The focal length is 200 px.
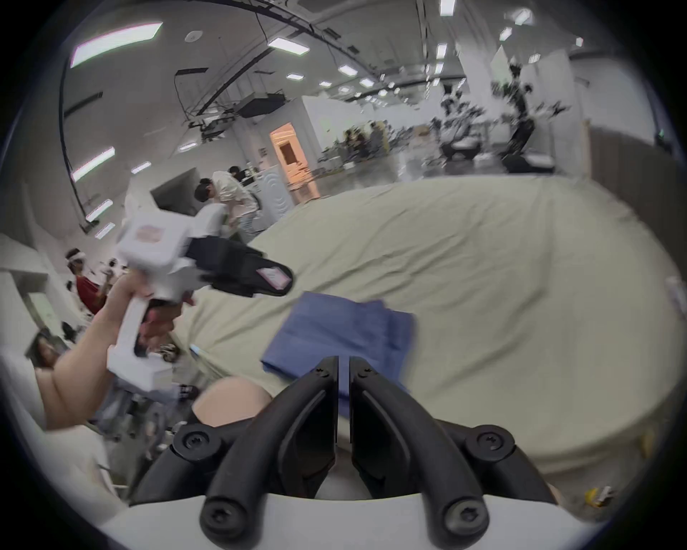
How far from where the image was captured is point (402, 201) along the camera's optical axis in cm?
78.0

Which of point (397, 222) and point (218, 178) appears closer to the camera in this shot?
point (397, 222)

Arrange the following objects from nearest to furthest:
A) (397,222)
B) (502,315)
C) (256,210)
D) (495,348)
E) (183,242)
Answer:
(183,242), (495,348), (502,315), (397,222), (256,210)

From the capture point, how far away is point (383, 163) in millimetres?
4788

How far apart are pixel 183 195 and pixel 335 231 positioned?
8173 mm

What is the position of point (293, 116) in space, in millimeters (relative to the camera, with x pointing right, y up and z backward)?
(-1832, 5806, -5806)

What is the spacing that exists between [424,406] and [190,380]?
1.485 meters

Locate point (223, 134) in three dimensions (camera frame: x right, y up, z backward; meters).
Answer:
(-4.698, 5.488, -5.783)

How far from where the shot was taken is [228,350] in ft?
1.316

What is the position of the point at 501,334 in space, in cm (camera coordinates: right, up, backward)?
(23.3, -8.6, -23.3)

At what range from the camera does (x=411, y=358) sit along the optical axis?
0.267 metres

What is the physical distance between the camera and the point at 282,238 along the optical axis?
886 millimetres

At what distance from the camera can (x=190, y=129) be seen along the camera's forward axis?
4.317 meters

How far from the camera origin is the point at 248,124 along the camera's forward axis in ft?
19.327

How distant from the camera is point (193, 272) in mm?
170

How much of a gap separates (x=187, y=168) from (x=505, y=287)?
8.169 metres

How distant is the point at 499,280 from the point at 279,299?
0.490 meters

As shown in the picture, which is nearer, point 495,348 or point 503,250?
point 495,348

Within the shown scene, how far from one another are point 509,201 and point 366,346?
692 millimetres

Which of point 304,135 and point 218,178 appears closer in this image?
point 218,178

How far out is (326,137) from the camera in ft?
21.130

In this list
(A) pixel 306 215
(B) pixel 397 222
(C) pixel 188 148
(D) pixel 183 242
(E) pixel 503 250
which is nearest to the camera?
(D) pixel 183 242

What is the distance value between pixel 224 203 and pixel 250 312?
1733 millimetres
